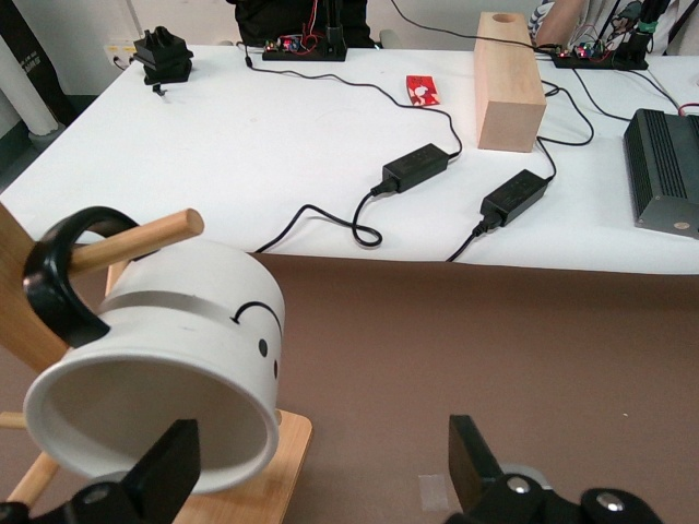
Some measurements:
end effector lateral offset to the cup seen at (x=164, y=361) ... 0.055 m left
